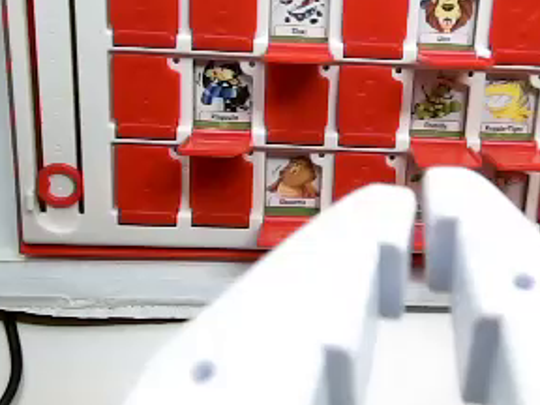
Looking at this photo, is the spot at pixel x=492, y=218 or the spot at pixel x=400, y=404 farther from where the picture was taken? spot at pixel x=400, y=404
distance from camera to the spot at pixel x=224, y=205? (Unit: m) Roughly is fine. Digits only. 0.30
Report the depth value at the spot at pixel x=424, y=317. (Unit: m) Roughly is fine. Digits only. 0.31
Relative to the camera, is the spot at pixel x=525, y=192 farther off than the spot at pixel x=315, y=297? yes
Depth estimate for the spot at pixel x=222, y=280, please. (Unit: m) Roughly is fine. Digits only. 0.31
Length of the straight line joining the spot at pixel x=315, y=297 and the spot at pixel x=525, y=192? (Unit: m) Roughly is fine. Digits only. 0.25
